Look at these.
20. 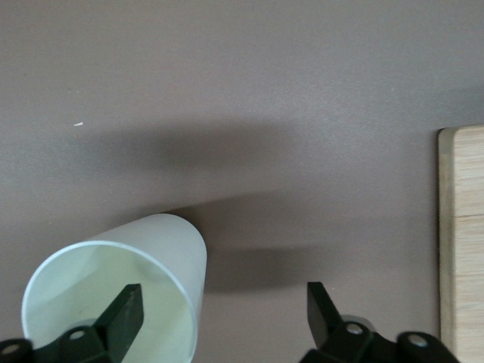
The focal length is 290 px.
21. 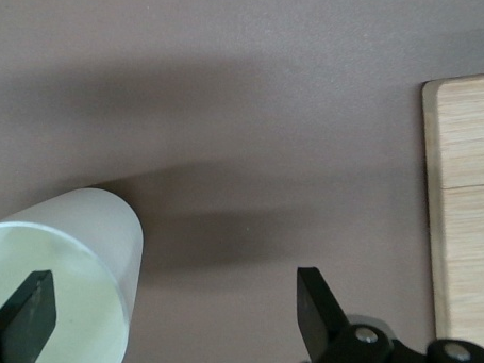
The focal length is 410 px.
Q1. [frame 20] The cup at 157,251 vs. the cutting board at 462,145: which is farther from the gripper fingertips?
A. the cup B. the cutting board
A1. B

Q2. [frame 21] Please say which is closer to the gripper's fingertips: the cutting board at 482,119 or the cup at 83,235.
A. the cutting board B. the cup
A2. B

